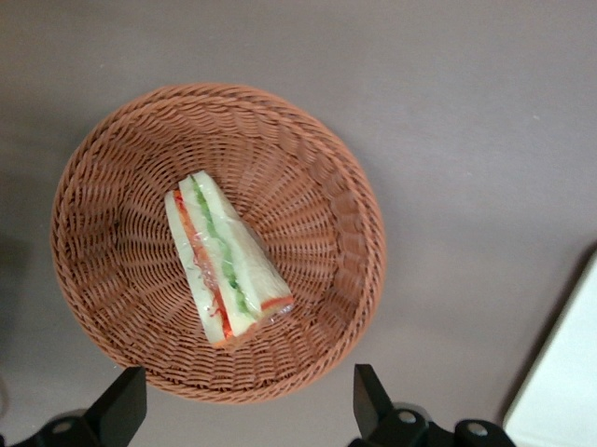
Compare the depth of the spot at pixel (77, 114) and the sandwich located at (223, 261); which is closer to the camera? The sandwich located at (223, 261) is closest.
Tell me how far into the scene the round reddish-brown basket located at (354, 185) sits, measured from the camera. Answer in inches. I'd estimate 11.5 inches.
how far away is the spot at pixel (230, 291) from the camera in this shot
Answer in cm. Its depth is about 25.6 centimeters.
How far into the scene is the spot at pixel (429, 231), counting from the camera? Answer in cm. It's about 35.9 centimeters away.
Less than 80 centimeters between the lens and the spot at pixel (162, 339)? Yes
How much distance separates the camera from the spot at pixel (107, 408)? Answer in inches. Depth: 4.4 inches.
